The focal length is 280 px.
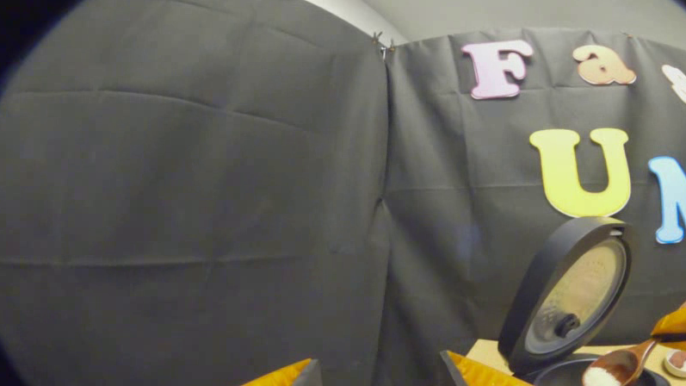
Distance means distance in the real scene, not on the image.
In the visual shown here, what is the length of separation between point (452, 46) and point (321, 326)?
1.358m

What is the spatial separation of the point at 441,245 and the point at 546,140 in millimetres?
547

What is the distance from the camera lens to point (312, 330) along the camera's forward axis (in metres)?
0.667

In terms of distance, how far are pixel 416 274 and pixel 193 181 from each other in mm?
762

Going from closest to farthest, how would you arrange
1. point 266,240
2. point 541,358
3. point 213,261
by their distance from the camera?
point 541,358 < point 213,261 < point 266,240

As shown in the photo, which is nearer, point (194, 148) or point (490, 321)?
point (194, 148)

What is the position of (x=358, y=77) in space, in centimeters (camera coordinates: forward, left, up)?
(104.0, -4.8, 54.3)

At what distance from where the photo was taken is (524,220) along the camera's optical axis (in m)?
0.704

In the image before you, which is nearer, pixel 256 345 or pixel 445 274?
pixel 256 345

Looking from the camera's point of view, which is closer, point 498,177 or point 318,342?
point 318,342

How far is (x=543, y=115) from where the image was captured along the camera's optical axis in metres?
0.724

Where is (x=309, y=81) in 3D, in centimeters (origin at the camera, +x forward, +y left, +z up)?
(83.9, 12.0, 41.9)

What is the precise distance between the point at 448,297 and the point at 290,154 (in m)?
0.725

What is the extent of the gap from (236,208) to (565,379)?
0.751 meters

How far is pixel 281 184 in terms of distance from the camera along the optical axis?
0.702 metres

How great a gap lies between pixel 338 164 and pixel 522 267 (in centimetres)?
68.8

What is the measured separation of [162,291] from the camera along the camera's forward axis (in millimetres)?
439

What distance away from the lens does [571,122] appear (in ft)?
2.149

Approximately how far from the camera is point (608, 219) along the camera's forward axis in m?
0.223

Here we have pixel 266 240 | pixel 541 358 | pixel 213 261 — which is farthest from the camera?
pixel 266 240

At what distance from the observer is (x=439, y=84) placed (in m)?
1.005

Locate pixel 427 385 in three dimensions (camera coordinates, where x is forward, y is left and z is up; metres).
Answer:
(0.794, -0.310, -0.858)

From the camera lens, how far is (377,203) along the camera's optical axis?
3.187ft
